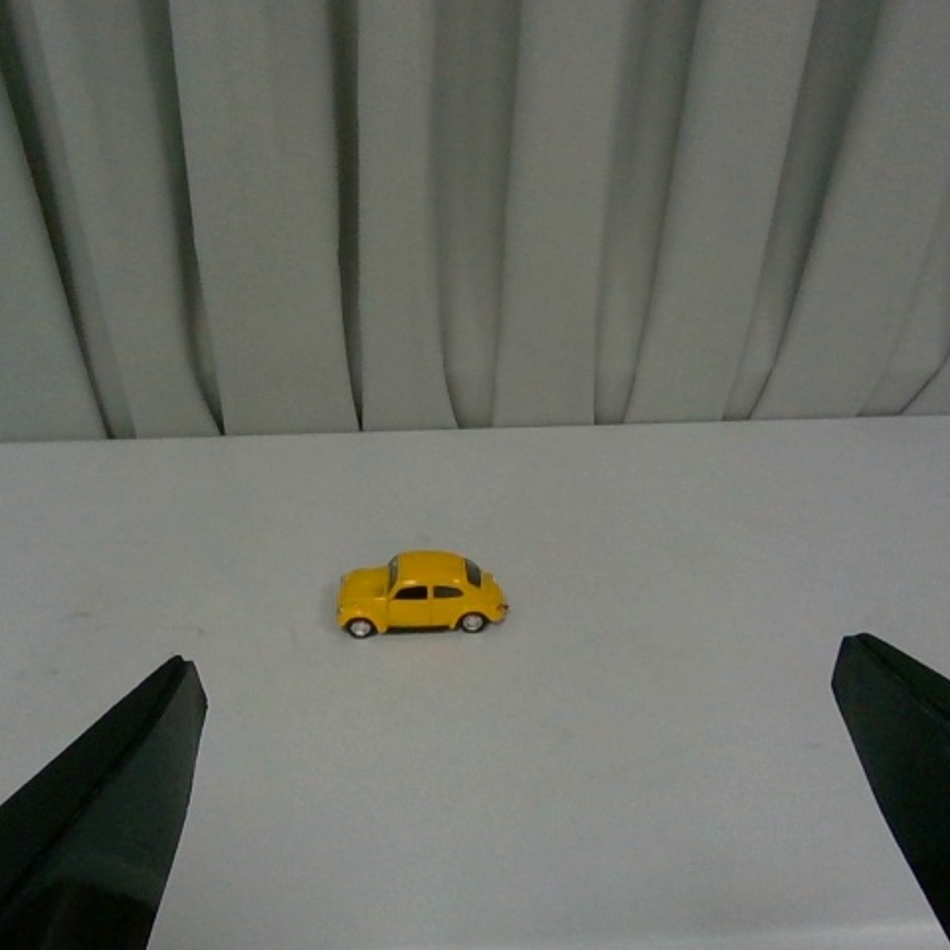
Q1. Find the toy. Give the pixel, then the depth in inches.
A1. (422, 592), 18.5 inches

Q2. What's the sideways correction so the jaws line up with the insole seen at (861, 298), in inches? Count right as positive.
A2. Not visible

